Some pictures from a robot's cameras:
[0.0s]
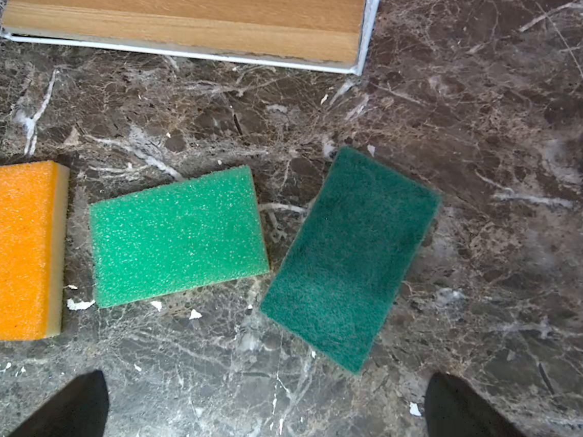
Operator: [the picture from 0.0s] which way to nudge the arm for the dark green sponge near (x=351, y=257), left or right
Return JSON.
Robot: {"result": "right"}
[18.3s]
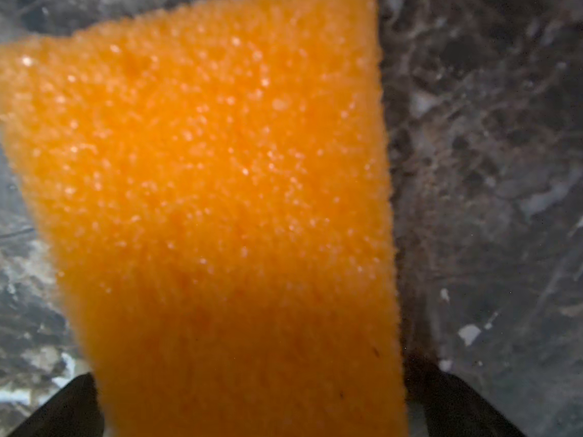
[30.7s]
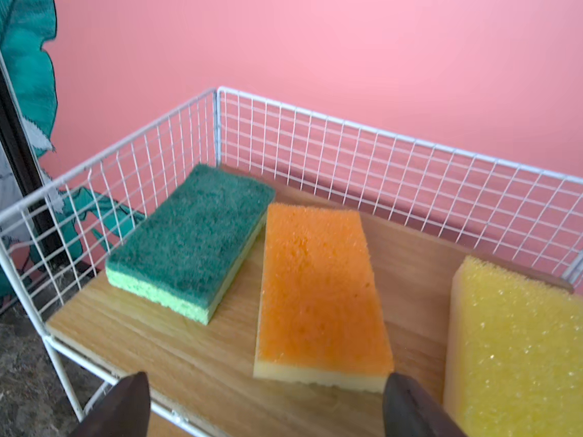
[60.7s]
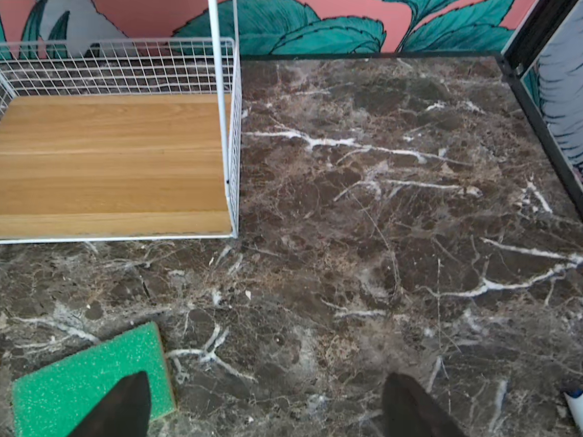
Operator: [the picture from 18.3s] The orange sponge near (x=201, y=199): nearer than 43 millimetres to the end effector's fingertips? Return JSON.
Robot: {"result": false}
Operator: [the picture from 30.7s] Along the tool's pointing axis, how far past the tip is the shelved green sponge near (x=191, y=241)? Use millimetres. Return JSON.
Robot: {"result_mm": 123}
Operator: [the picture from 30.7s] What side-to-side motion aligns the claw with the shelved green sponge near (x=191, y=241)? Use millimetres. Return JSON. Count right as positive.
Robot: {"right_mm": -43}
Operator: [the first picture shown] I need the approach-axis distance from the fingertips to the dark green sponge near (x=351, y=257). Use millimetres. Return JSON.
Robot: {"result_mm": 113}
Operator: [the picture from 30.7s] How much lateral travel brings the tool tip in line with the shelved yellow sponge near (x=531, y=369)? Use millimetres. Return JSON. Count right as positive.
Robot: {"right_mm": 131}
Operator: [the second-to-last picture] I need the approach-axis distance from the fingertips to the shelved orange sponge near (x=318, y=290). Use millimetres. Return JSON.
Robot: {"result_mm": 92}
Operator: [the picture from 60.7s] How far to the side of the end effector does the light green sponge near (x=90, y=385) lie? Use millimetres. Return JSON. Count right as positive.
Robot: {"right_mm": -138}
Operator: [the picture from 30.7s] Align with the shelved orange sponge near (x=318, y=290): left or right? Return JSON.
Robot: {"result": "right"}
